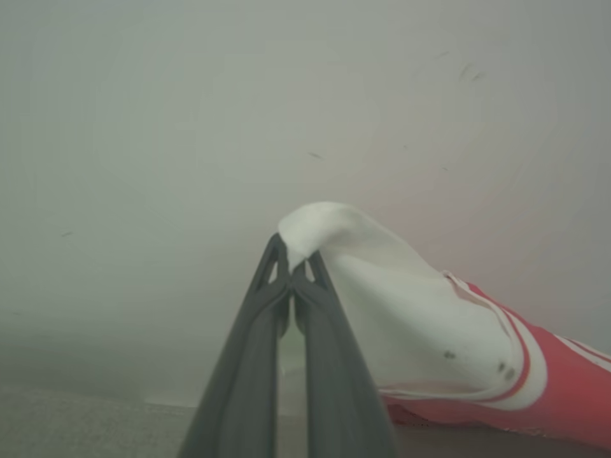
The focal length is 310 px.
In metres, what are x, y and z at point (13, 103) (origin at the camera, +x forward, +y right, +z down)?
(0.251, -0.250, -0.107)

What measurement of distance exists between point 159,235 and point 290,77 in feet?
0.631

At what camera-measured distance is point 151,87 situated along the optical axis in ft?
0.823

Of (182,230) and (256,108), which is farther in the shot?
(182,230)

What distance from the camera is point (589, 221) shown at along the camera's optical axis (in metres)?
0.312

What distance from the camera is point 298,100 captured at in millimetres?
258

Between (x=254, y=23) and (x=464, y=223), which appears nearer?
(x=254, y=23)

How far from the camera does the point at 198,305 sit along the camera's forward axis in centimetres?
33.8

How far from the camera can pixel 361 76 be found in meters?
0.252

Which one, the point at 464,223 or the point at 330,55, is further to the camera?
the point at 464,223

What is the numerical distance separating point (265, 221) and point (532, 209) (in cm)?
26.4

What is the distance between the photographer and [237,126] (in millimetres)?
266

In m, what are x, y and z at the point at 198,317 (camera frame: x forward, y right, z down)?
(0.343, -0.117, 0.097)

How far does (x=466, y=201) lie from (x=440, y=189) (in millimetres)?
30

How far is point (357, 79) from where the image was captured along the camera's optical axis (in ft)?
0.830

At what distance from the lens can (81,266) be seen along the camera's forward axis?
0.318 m

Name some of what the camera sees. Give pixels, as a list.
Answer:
- garment (566, 394)

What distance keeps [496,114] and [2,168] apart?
1.470ft
